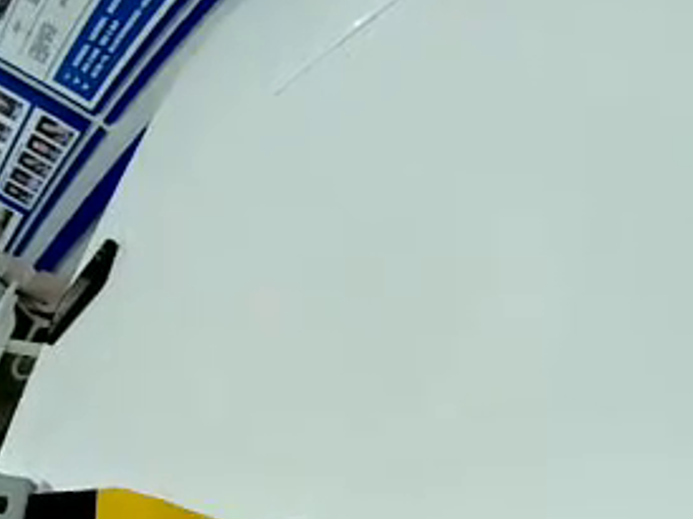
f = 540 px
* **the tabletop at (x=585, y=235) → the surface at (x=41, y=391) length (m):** 0.568
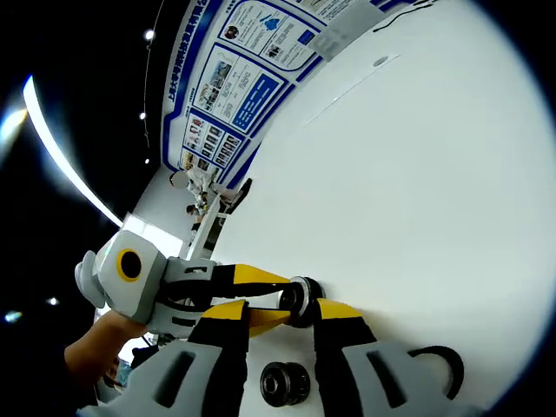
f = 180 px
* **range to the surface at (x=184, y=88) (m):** 1.910
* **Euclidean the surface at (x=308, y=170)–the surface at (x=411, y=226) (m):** 0.194
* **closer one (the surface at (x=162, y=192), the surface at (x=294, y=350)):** surface at (x=294, y=350)
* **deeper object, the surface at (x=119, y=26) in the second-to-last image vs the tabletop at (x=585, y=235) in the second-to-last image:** surface at (x=119, y=26) in the second-to-last image
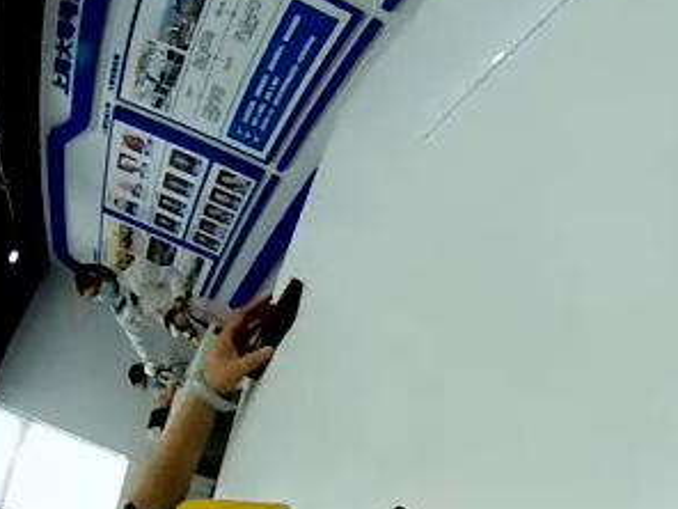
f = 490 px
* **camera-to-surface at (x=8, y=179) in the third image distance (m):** 3.071
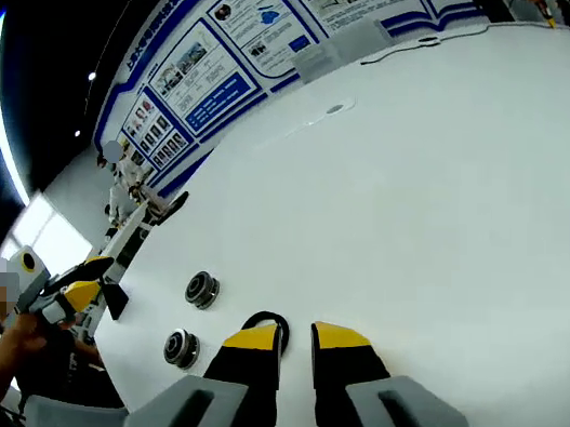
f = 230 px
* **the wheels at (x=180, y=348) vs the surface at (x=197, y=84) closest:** wheels at (x=180, y=348)
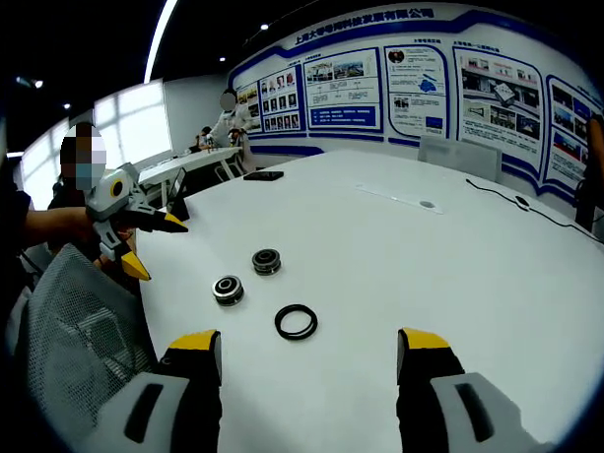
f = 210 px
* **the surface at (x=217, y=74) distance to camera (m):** 3.344
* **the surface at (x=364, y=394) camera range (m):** 0.132
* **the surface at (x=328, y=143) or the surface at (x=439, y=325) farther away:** surface at (x=328, y=143)
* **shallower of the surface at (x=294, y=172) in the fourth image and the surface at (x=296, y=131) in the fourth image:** surface at (x=294, y=172) in the fourth image
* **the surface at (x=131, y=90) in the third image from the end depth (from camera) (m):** 2.539
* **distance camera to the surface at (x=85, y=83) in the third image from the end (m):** 2.527
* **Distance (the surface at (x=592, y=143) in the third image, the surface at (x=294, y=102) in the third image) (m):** 2.434
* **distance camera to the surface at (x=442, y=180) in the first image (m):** 0.206
